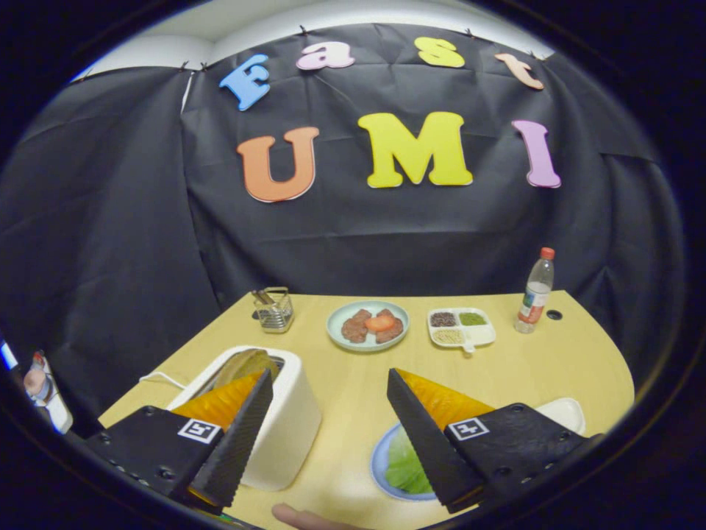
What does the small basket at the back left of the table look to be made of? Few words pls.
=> metal wire
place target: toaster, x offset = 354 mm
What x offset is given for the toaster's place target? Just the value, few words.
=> 354 mm
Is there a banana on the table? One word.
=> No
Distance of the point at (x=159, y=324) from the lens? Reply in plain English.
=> Around 27 in.
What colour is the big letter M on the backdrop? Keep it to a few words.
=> yellow
